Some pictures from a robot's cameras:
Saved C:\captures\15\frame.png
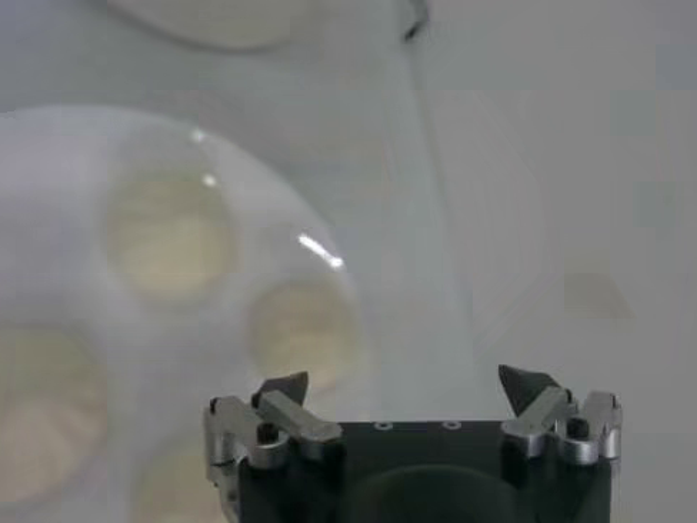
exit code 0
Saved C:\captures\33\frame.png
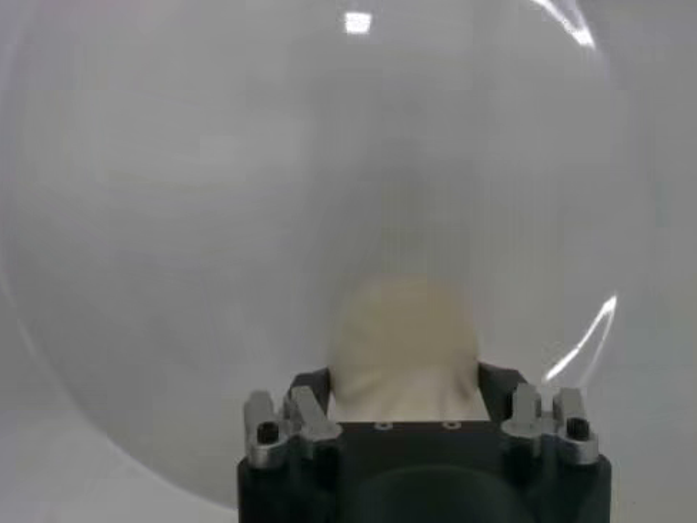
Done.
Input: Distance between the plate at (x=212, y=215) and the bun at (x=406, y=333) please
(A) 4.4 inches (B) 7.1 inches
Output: A
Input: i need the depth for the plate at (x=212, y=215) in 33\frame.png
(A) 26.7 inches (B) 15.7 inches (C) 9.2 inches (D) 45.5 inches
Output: C
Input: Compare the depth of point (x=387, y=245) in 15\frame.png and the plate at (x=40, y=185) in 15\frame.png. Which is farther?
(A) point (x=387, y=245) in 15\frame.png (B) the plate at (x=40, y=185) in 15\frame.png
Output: A
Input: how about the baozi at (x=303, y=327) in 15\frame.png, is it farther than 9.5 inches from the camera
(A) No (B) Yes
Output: B
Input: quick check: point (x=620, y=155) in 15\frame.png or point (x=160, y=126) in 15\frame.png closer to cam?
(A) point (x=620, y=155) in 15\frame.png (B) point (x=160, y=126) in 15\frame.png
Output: B
